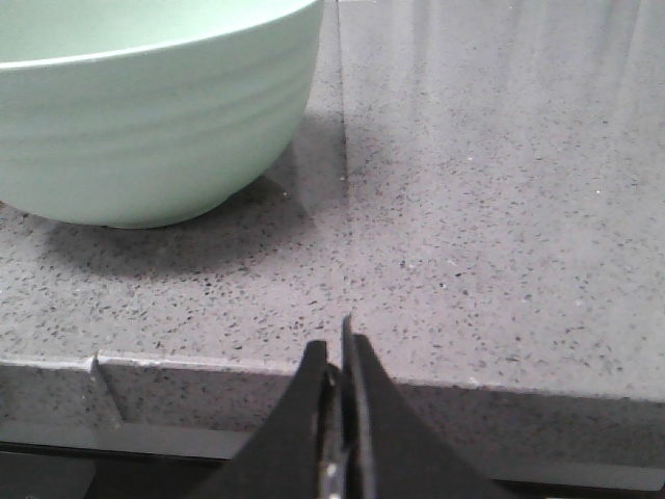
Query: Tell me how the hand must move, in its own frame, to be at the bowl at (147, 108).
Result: 2.6 in left; 2.0 in up; 3.3 in forward
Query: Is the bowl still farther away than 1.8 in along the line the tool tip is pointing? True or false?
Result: true
